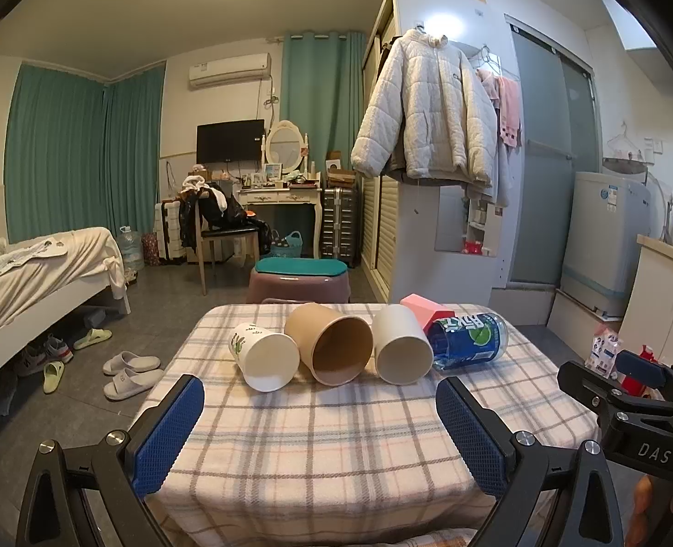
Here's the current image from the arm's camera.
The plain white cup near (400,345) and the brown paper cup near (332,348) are 3.7 in apart.
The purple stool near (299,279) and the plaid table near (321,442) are 25.7 in apart.
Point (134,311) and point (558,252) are 112.8 in apart.
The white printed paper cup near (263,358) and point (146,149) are 141.1 in apart.
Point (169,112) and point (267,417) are 139.6 in apart.
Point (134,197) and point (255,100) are 74.0 in apart.
